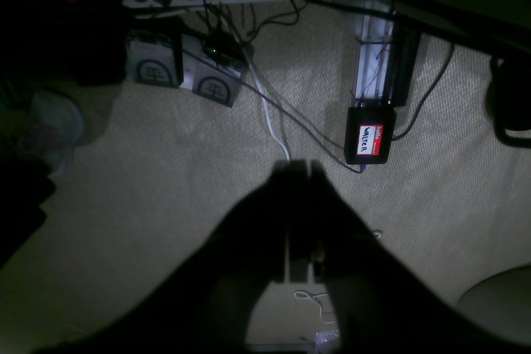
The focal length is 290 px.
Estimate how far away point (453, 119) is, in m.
0.703
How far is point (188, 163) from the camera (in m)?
0.739
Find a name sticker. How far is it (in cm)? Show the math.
Position in the image: (370, 139)
Edge pixels: (368, 155), (371, 124)
Size in pixels = sqrt((371 - 368)^2 + (155 - 124)^2) = 31 px
Actual size: about 6.7 cm
Depth = focal length * actual size / size in pixels = 290 * 6.7 / 31 = 62.7 cm
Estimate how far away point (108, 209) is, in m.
0.841
